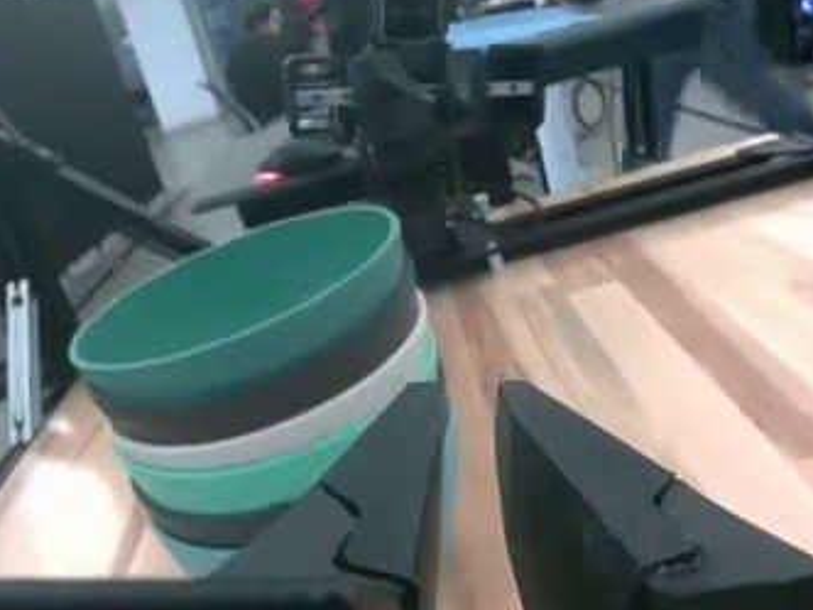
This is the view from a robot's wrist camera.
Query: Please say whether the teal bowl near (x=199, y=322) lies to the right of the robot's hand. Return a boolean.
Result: false
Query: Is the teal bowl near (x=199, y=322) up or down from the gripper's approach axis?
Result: Go down.
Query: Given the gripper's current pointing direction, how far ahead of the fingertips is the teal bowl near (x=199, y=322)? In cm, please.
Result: 27.0cm from the fingertips.
